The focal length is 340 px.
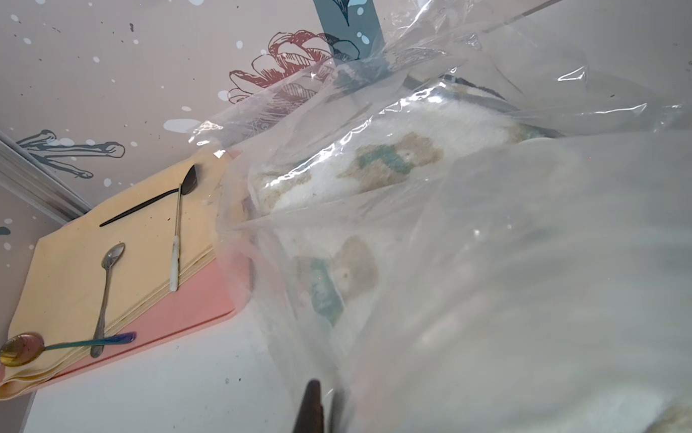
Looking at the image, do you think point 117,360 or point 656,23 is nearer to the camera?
point 117,360

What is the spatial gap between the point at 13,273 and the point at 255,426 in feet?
1.550

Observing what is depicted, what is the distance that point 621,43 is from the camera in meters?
0.439

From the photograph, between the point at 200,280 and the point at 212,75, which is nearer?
the point at 200,280

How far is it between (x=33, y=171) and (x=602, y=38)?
876 mm

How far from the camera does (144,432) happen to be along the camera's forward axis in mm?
342

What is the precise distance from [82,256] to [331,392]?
592 millimetres

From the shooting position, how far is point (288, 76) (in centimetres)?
54.4

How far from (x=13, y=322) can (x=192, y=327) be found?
314mm

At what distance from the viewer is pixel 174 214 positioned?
0.503 m

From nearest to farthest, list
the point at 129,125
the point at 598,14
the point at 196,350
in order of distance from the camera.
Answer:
1. the point at 196,350
2. the point at 598,14
3. the point at 129,125

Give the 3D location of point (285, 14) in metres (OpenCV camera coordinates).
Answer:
(-0.090, -0.278, 0.481)

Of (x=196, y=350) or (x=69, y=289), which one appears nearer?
(x=196, y=350)

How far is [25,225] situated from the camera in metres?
0.526

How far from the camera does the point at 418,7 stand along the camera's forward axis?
519 mm

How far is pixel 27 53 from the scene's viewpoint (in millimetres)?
426

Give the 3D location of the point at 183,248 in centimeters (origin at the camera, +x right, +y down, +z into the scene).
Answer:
(-22.8, 4.1, 46.0)

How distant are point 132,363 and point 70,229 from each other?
0.307 metres

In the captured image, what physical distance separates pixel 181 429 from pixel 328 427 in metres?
0.328

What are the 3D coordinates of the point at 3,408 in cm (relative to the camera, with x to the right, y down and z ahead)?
(-45.1, 23.5, 42.5)

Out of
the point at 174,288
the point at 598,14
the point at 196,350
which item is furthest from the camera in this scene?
the point at 598,14

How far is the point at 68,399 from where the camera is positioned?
0.388m

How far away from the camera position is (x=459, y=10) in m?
0.529
